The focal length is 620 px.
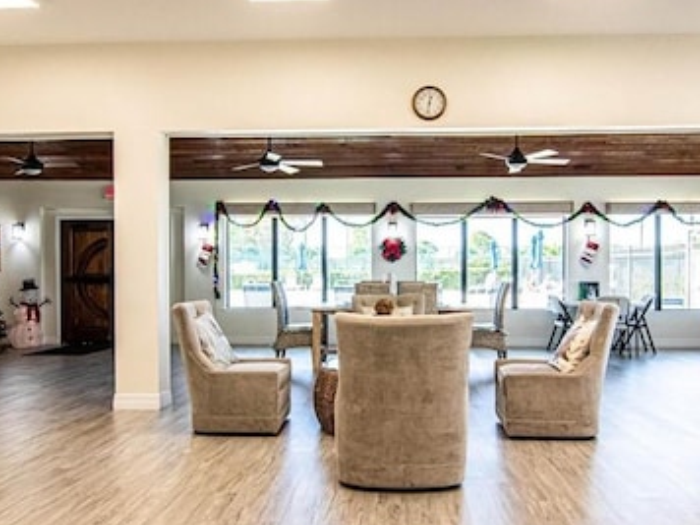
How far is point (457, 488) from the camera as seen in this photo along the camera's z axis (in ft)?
10.6

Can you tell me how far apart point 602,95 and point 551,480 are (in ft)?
10.3

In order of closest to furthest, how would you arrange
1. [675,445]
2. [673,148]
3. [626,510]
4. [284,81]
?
[626,510], [675,445], [284,81], [673,148]

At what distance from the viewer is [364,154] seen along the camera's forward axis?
350 inches

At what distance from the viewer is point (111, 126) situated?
5284 mm

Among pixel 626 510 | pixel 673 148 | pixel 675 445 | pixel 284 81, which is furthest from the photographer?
pixel 673 148

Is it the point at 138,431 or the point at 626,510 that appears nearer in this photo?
the point at 626,510

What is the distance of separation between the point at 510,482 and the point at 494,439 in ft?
2.89

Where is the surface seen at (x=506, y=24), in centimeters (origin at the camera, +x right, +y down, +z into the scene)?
(120, -182, 477)

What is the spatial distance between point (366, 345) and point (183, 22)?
3.06m

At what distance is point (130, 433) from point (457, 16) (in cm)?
384

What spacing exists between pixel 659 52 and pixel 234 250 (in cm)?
701

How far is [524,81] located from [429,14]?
3.28 ft

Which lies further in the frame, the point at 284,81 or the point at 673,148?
the point at 673,148

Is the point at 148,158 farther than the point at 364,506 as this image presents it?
Yes

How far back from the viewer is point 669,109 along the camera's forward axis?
4.93 meters

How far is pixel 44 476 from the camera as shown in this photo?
11.5 feet

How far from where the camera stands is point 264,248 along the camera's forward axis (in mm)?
10192

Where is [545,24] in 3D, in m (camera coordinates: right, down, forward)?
(1.50, -1.82, 4.76)

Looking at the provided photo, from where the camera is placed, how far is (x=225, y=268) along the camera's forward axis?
33.4ft

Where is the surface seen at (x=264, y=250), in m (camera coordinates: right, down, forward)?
(-1.38, -0.19, 10.20)

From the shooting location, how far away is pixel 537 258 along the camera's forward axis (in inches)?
382

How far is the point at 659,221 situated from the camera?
31.5 ft
